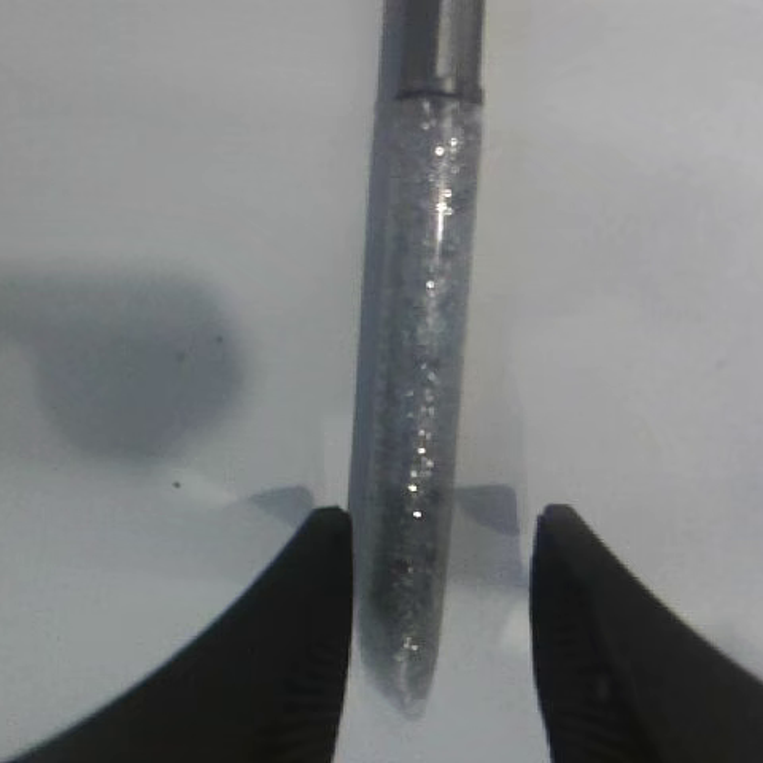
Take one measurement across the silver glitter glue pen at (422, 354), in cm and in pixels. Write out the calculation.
Real size ≈ 1.8 cm
Edge pixels: (360, 350), (463, 358)
Size in the image = sqrt((463 - 360)^2 + (358 - 350)^2) = 103 px
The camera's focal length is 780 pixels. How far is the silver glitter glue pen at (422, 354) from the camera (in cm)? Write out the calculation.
Depth = focal length * real size / size in the image = 780 * 1.8 / 103 = 13.6 cm
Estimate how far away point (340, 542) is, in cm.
10.6
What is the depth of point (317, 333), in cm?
13.4
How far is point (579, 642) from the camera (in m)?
0.089
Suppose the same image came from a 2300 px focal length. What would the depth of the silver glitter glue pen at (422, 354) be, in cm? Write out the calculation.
Depth = focal length * real size / size in the image = 2300 * 1.8 / 103 = 40.2 cm
